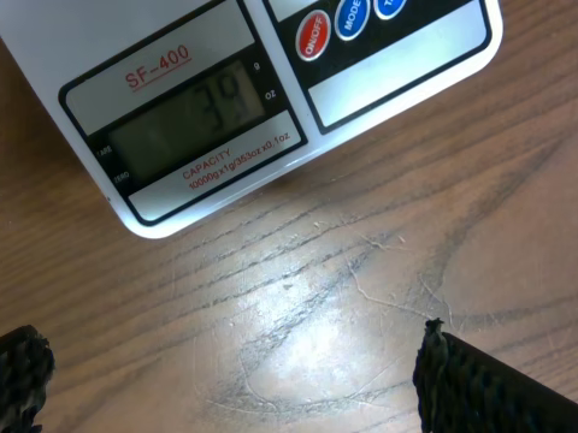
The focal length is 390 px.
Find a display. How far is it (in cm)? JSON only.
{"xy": [170, 132], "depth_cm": 13.5}
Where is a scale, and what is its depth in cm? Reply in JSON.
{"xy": [200, 92], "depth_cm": 13.2}
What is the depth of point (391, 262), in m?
0.170
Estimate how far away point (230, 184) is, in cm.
14.3
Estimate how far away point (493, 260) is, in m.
0.172
